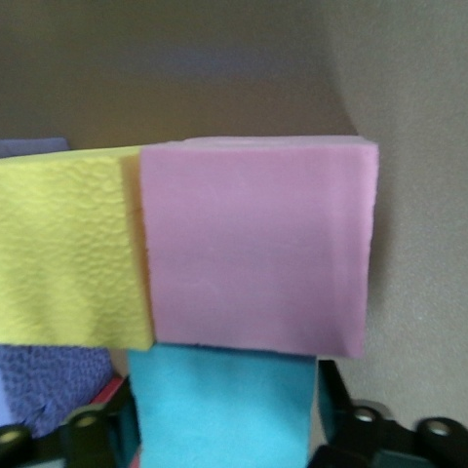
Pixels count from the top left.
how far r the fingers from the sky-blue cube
4.6 centimeters
